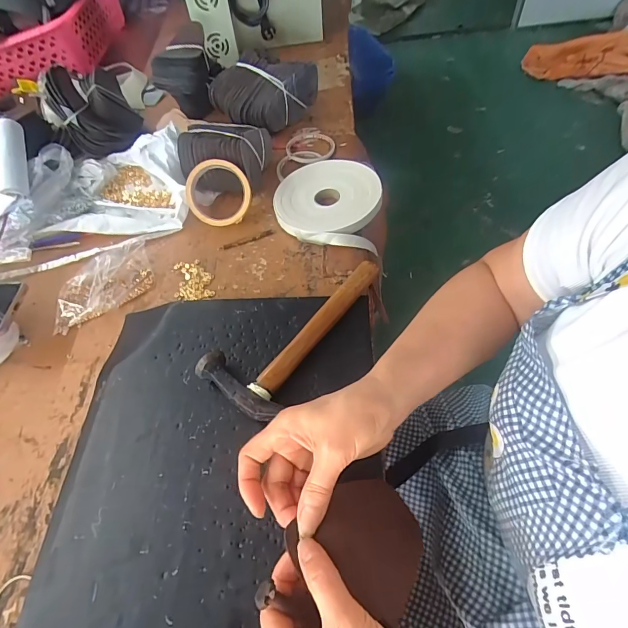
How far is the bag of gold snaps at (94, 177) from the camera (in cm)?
62.6
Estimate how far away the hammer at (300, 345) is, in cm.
45.5
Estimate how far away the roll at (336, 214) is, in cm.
59.6
